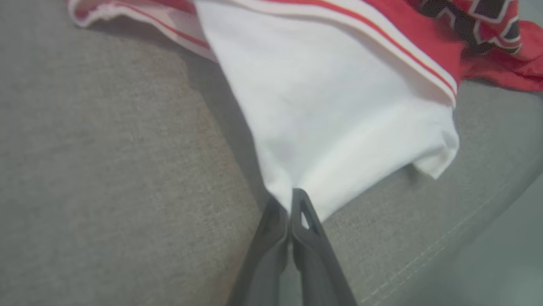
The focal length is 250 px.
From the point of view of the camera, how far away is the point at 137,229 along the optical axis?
8.6 centimetres

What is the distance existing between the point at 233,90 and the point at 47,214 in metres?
0.074

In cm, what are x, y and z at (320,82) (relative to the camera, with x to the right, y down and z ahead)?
(2.3, -3.3, 12.1)

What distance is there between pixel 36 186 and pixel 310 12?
0.124 m

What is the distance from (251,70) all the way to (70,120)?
0.222 ft

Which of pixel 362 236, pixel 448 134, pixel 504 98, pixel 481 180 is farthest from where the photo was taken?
pixel 504 98

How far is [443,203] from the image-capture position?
13.8 centimetres

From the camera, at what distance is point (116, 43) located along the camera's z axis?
0.113m

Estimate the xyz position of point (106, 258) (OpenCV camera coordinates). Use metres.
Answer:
(-0.052, 0.033, 0.080)

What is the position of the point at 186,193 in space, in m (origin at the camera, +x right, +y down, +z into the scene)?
(-0.031, 0.015, 0.096)

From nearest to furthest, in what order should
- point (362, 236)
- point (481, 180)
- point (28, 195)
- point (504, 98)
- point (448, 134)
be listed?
1. point (28, 195)
2. point (362, 236)
3. point (448, 134)
4. point (481, 180)
5. point (504, 98)

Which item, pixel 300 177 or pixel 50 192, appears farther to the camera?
pixel 300 177

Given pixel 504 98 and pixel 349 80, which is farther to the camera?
pixel 504 98

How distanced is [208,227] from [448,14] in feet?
0.608

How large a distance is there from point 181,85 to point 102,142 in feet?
0.125

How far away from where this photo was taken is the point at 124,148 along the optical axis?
9.5cm

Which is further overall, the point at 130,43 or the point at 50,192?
the point at 130,43

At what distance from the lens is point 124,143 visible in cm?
9.6

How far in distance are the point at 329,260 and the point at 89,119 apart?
9.6 cm

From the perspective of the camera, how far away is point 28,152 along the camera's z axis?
0.086 meters

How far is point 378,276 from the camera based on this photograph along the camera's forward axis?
10.8 centimetres

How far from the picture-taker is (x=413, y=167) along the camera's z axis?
0.139 m

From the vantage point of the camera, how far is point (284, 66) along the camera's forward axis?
116mm
